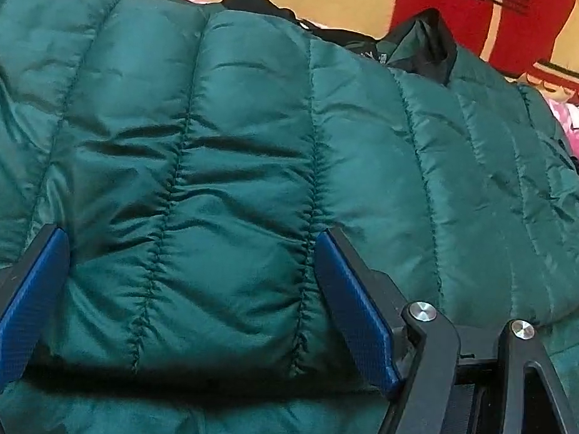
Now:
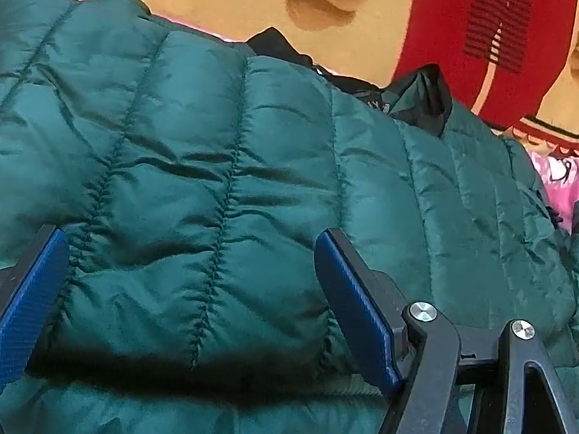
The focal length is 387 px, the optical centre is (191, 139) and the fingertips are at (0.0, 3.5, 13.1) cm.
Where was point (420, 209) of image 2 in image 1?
[422, 169]
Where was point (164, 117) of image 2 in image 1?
[104, 91]
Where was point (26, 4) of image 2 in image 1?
out of view
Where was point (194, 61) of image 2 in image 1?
[144, 25]
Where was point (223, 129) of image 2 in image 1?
[171, 97]
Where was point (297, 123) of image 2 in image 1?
[262, 80]
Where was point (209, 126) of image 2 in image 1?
[154, 95]
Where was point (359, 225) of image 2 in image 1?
[339, 195]
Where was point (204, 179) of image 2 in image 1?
[144, 158]
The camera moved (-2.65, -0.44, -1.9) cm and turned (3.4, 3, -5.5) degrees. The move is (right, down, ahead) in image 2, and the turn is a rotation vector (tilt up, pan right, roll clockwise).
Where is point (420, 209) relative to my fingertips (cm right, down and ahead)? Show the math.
In image 1: (422, 169)
Lens distortion: too large to triangulate
Depth ≈ 16.3 cm
Right of the camera ≈ 11.2 cm
Down from the camera ≈ 3.4 cm
From the fingertips = (right, down, depth) − fingertips = (11.2, 3.4, 16.3) − (0.0, 3.5, 13.1) = (11.2, -0.1, 3.2) cm
Between the fingers? no
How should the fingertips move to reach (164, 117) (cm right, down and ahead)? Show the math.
In image 1: (104, 91)
Lens distortion: small
Without the rotation = (104, 91) rotated by (-3.4, -3, 5.5) degrees = (87, 105)
Shift in x = 87 − 164 = -77 px
Pixels from centre = 87 − 191 = -104 px
Depth = (focal length × move right − pixels from centre × move ahead) ÷ shift = (387 × (-2.65) − (-104) × (-1.9)) ÷ (-77) = (-1025.55 − 197.6) ÷ (-77) = -1223.15 ÷ (-77) = 15.9 cm
Right of the camera = (x − centre x) × depth ÷ focal length = (164 − 191) × 15.9 ÷ 387 = -1.1 cm
Down from the camera = (y − centre y) × depth ÷ focal length = (117 − 139) × 15.9 ÷ 387 = -0.9 cm
From the fingertips = (right, down, depth) − fingertips = (-1.1, -0.9, 15.9) − (0.0, 3.5, 13.1) = (-1.1, -4.4, 2.8) cm
Between the fingers? no
